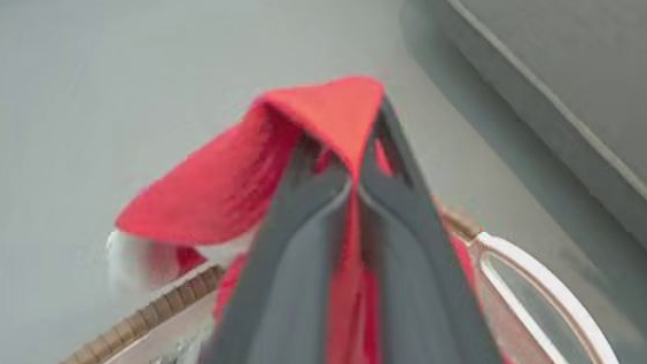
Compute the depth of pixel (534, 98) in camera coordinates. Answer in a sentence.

From where the picture was taken, pixel (534, 98) is about 18.5 inches away.

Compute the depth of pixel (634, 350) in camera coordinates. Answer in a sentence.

From where the picture was taken, pixel (634, 350) is about 19.6 inches away.

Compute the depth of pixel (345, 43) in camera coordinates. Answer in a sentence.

From where the picture was taken, pixel (345, 43) is about 24.8 inches away.

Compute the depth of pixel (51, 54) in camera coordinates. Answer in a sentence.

From where the picture was taken, pixel (51, 54) is about 22.6 inches away.

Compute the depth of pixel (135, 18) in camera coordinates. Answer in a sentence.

From where the picture was taken, pixel (135, 18) is about 24.0 inches away.

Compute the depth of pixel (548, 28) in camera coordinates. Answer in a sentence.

From where the picture was taken, pixel (548, 28) is about 16.5 inches away.

